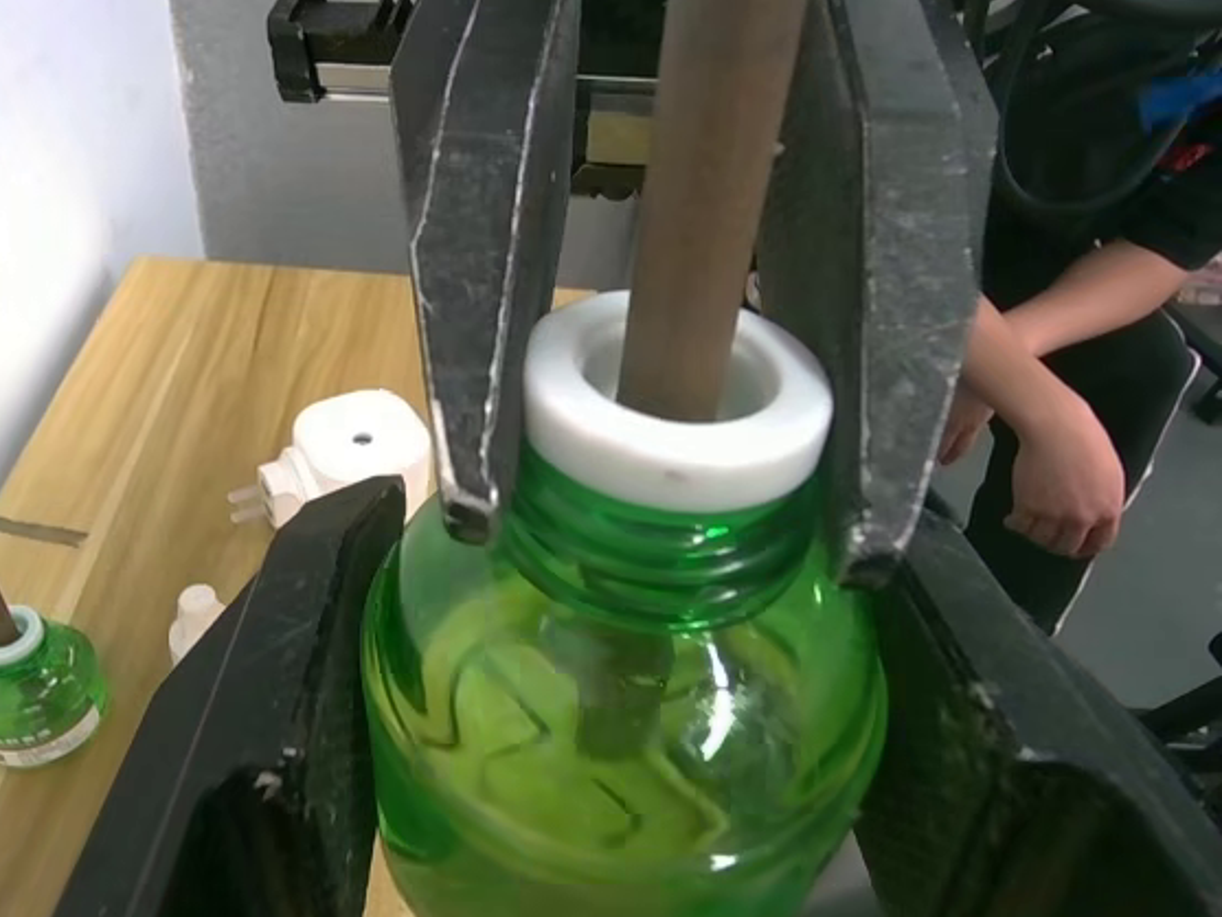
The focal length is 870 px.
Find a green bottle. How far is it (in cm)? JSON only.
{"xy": [624, 696], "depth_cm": 6.2}
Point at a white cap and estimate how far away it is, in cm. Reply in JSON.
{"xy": [747, 459], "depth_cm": 5.6}
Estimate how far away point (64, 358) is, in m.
0.48
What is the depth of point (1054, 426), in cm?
75.5
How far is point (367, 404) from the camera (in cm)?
38.9
